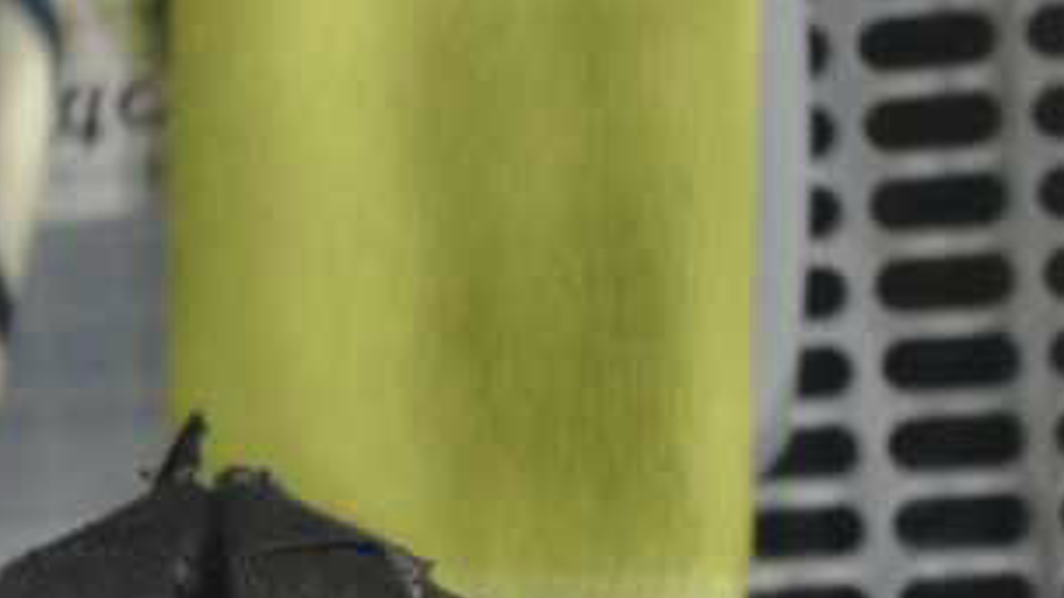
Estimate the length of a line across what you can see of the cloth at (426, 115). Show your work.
Actual span: about 8.1 cm
Edges: (166, 115), (764, 115)
Apparent span = 764 - 166 = 598 px
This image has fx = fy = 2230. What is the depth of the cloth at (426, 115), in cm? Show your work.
Distance = focal length * actual span / apparent span = 2230 * 8.1 / 598 = 30.2 cm
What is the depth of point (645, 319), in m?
0.297
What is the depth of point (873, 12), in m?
0.394
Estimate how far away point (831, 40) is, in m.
0.395
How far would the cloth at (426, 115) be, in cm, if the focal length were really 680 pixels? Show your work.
Distance = focal length * actual span / apparent span = 680 * 8.1 / 598 = 9.2 cm
